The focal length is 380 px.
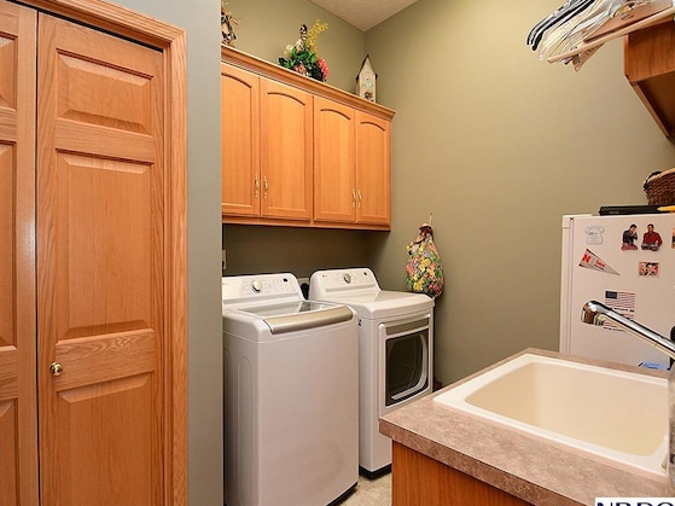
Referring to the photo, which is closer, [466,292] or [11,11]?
[11,11]

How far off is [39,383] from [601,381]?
68.7 inches

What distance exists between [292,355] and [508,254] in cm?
149

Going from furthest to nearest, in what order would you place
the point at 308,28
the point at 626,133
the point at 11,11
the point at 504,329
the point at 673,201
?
1. the point at 308,28
2. the point at 504,329
3. the point at 626,133
4. the point at 673,201
5. the point at 11,11

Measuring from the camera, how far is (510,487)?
2.01 feet

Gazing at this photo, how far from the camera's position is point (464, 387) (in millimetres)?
974

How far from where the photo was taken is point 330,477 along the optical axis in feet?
6.31

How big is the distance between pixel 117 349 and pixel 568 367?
1.53 metres

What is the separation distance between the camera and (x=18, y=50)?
1199mm

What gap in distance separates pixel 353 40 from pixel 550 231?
2.19 metres

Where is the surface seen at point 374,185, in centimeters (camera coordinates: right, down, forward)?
(29, -52, 289)

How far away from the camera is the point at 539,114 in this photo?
2199 mm

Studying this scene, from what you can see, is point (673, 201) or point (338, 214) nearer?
point (673, 201)

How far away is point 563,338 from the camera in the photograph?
5.43 ft

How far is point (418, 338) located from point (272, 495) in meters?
1.25

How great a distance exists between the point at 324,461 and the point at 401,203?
1.86 meters

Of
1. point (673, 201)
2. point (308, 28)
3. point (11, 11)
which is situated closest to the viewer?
point (11, 11)

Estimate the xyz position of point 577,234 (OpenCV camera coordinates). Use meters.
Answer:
(1.03, -0.08, 1.60)

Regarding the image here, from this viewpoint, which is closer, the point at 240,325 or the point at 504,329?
the point at 240,325

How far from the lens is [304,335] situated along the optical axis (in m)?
1.80

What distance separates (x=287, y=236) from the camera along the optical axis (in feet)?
9.11

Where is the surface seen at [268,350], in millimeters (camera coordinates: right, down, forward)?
(-302, 430, 1693)

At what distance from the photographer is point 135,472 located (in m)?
1.46
